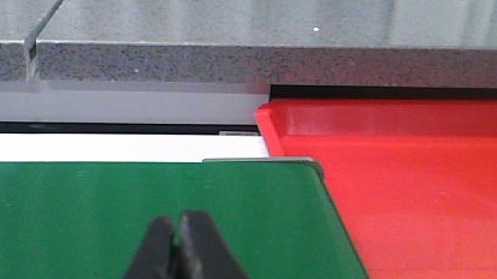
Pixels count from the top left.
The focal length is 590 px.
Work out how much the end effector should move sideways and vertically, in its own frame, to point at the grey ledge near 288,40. right: 10.0 cm, down: 6.2 cm
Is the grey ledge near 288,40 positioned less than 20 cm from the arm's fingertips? no
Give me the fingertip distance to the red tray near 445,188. roughly 42.1 cm
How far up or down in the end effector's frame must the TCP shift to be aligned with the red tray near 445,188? down: 16.3 cm
